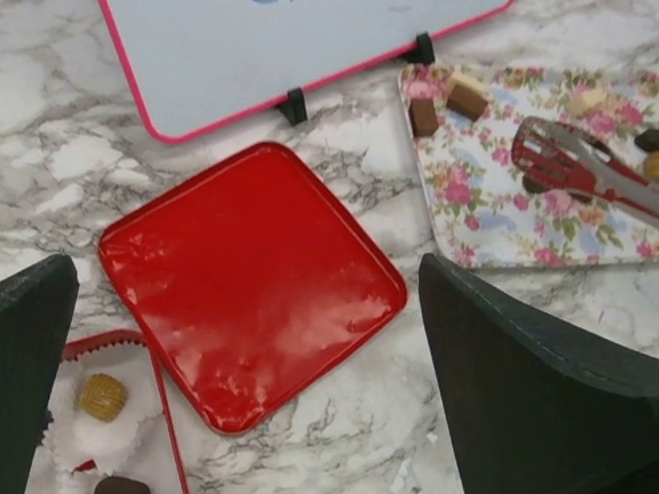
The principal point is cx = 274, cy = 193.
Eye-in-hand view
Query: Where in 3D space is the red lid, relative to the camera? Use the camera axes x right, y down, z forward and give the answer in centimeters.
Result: [-1.2, 6.9, 44.5]
